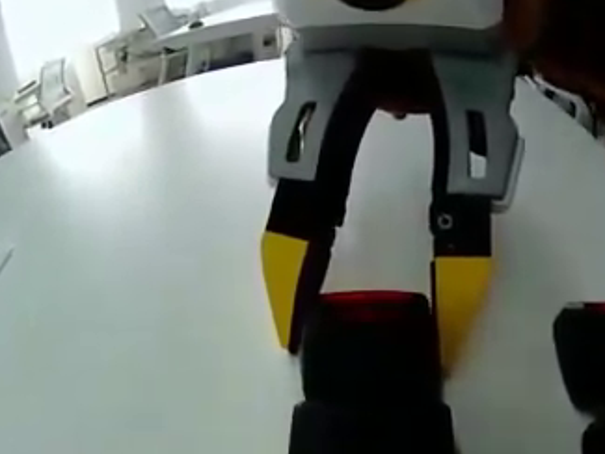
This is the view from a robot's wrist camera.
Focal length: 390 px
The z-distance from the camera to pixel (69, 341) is 19.7cm.
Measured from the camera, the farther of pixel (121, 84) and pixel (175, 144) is pixel (121, 84).
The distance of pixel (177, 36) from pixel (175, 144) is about 169.6cm.
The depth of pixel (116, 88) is 395.1cm.
